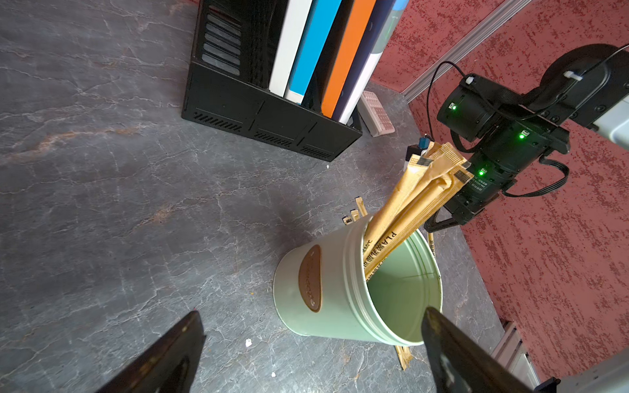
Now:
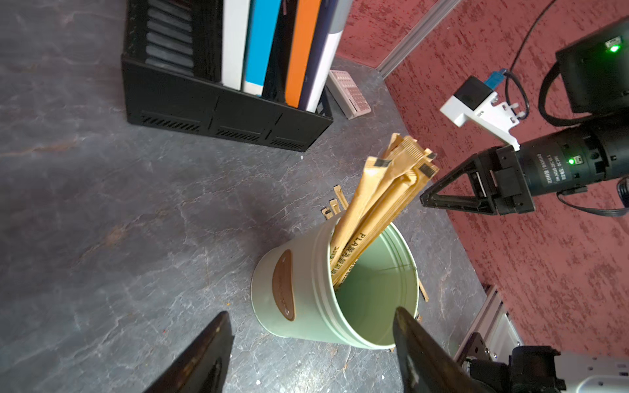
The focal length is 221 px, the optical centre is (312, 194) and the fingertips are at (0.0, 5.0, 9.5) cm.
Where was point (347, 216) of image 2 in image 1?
[383, 212]
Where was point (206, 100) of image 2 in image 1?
[252, 103]
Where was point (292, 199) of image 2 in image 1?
[316, 204]
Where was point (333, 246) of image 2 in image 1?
[366, 239]
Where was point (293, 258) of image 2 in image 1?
[322, 252]
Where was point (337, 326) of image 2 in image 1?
[367, 317]
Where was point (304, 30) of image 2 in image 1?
[348, 49]
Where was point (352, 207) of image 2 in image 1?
[390, 202]
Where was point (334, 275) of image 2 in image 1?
[365, 269]
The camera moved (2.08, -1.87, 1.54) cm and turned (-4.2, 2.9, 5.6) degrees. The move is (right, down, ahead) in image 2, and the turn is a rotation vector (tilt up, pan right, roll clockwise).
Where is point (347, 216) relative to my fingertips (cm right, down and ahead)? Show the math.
Same point in image 1: (383, 212)
Lens distortion: small
With the camera's turn undone = (383, 212) rotated by (4.2, -2.9, -5.6) degrees = (371, 189)
Disparity in y = 189 - 216 = -27 px
Pixels from centre = 189 - 194 = -5 px
Depth = (focal length * move down - pixels from centre * move ahead) / disparity = (221 * (-1.87) - (-5) * 1.54) / (-27) = (-413.27 - (-7.7)) / (-27) = -405.57 / (-27) = 15.0 cm
Right of the camera = (x - centre x) * depth / focal length = (347 - 312) * 15.0 / 221 = 2.4 cm
Down from the camera = (y - centre y) * depth / focal length = (216 - 194) * 15.0 / 221 = 1.5 cm
From the fingertips = (right, down, depth) - fingertips = (2.4, 1.5, 15.0) - (0.0, 5.0, 9.5) = (2.4, -3.5, 5.5) cm
If I closed now, would that point be between the fingertips? no
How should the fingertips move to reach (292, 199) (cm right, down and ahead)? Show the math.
Same point in image 1: (316, 204)
Lens distortion: small
With the camera's turn undone = (316, 204) rotated by (4.2, -2.9, -5.6) degrees = (305, 188)
Disparity in x = 305 - 292 = 13 px
Pixels from centre = 305 - 312 = -7 px
Depth = (focal length * move right - pixels from centre * move ahead) / disparity = (221 * 2.08 - (-7) * 1.54) / 13 = (459.68 - (-10.78)) / 13 = 470.46 / 13 = 36.2 cm
Right of the camera = (x - centre x) * depth / focal length = (292 - 312) * 36.2 / 221 = -3.3 cm
Down from the camera = (y - centre y) * depth / focal length = (199 - 194) * 36.2 / 221 = 0.8 cm
From the fingertips = (right, down, depth) - fingertips = (-3.3, 0.8, 36.2) - (0.0, 5.0, 9.5) = (-3.3, -4.2, 26.7) cm
If I closed now, would that point be between the fingertips? no
